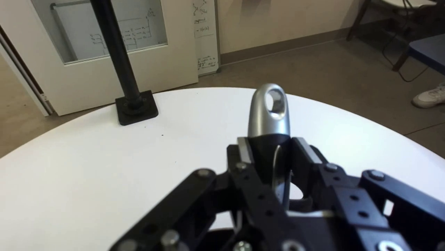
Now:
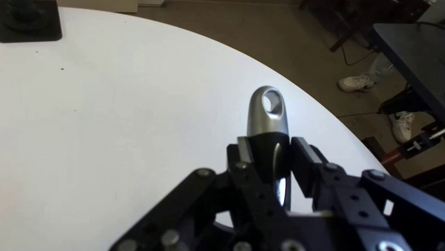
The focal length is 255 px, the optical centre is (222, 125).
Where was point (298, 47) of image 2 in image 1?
[355, 75]
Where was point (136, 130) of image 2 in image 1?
[219, 170]
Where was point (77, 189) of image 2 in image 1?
hidden
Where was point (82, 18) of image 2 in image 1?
[169, 98]
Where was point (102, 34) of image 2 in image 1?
[183, 105]
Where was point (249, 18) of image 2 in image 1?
[298, 61]
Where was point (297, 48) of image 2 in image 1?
[354, 77]
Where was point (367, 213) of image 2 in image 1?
on the gripper
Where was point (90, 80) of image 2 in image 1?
[180, 139]
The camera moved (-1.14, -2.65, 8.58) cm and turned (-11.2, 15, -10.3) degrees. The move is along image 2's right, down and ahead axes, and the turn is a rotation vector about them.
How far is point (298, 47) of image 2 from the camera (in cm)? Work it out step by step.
In image 1: (355, 75)
Lens distortion: small
With the camera's turn undone = (355, 75) rotated by (11.2, -15, 10.3) degrees = (294, 47)
Parallax in x = 294 − 298 = -4 px, too small to triangulate
Depth ≈ 196.4 cm
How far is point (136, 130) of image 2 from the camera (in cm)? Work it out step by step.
In image 1: (219, 170)
Lens distortion: small
With the camera's turn undone = (219, 170) rotated by (11.2, -15, 10.3) degrees = (147, 113)
Parallax in y = 113 − 130 = -17 px
Pixels from centre = 113 − 125 = -12 px
Depth = (focal length × move down − pixels from centre × move ahead) / parallax = (255 × (-2.65) − (-12) × 8.58) / (-17) = (-675.75 − (-102.96)) / (-17) = -572.79 / (-17) = 33.7 cm
